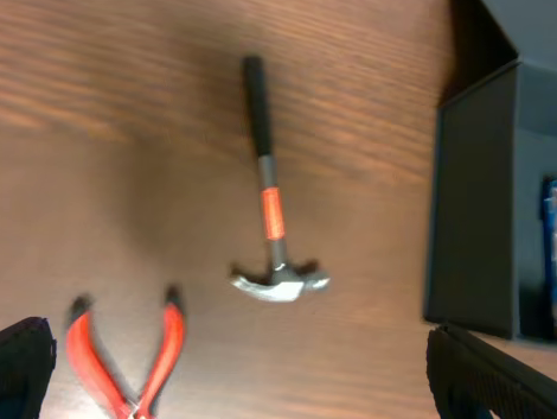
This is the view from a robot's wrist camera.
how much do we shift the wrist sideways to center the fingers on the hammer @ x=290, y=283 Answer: Right: 0.034 m
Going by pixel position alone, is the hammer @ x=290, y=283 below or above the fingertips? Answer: Above
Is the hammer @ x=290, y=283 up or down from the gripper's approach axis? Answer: Down
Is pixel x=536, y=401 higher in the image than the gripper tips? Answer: No
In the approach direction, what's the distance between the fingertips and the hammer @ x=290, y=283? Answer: Approx. 0.143 m
